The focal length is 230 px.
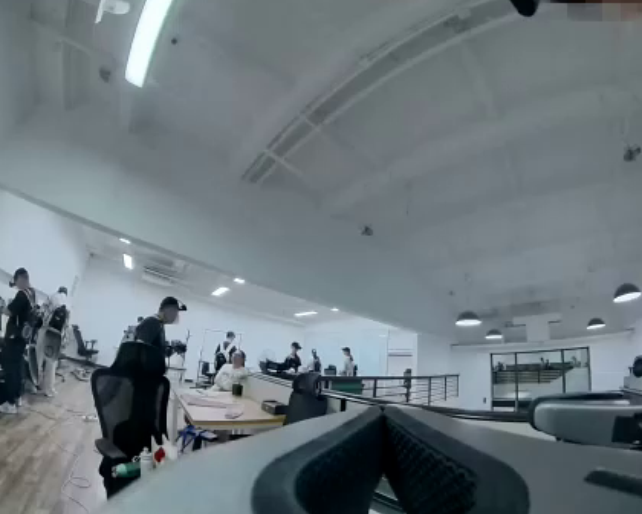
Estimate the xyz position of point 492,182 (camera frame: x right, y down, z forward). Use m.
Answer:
(2.238, -1.099, 2.536)

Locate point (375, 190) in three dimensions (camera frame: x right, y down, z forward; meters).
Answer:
(0.757, -0.985, 3.283)

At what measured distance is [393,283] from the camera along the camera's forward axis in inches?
178.15

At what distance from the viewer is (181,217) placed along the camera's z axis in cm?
262.3

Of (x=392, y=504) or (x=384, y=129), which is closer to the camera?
(x=392, y=504)

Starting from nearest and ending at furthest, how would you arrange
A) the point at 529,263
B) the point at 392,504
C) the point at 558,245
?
the point at 392,504 → the point at 558,245 → the point at 529,263

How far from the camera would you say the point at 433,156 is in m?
2.545

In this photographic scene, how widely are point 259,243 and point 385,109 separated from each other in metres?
2.220

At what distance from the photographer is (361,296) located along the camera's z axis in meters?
4.022

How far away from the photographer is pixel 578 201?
2081 millimetres

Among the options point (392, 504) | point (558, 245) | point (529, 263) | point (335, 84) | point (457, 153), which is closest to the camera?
point (392, 504)

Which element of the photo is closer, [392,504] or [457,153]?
[392,504]

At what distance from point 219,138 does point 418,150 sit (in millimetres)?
2348

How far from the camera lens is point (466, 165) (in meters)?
2.481

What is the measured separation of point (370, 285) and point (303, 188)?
6.703ft

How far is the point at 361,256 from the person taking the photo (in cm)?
419.0

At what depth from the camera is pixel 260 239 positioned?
3187 mm

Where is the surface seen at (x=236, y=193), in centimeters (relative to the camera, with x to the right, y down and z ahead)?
(-113.0, -84.2, 310.2)

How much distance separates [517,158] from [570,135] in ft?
2.327

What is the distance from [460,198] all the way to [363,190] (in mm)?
1444

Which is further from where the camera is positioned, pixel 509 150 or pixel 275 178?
pixel 275 178

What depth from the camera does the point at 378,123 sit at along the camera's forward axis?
237.8 centimetres

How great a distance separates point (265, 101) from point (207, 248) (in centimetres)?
170.1
